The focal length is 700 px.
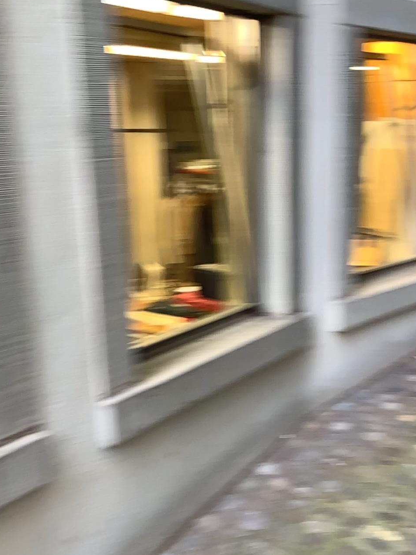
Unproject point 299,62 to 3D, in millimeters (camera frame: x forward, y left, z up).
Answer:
(2884, -374, 874)

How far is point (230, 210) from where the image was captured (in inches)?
111

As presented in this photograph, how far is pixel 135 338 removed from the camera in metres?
2.51

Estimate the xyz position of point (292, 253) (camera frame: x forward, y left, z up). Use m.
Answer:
(3.03, -0.37, 0.10)

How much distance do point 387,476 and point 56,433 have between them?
1281mm

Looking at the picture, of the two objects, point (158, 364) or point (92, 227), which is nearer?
point (92, 227)

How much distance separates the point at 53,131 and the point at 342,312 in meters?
1.89

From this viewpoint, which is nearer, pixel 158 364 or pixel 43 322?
pixel 43 322

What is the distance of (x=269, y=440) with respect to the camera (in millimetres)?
2902

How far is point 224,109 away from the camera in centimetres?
276

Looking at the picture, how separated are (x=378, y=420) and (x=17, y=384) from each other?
172 centimetres

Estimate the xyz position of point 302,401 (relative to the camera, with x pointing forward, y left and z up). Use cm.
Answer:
(316, -43, -56)

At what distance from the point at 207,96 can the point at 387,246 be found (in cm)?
164

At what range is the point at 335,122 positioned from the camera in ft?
10.4

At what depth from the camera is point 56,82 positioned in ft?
6.10

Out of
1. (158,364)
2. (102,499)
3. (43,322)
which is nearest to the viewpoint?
(43,322)

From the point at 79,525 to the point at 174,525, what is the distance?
0.44 meters

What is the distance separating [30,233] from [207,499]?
4.06 feet

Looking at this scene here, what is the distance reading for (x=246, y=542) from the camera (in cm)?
227

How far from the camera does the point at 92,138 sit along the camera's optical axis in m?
1.97

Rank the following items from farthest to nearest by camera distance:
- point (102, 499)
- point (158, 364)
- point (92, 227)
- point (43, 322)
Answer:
1. point (158, 364)
2. point (102, 499)
3. point (92, 227)
4. point (43, 322)

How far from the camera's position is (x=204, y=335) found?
2660 millimetres
